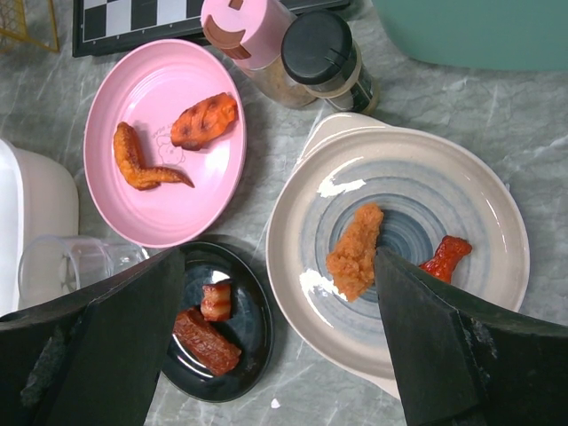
How far from the tips of my gripper is the pink-lidded jar? Roughly is fine.
Answer:
14 cm
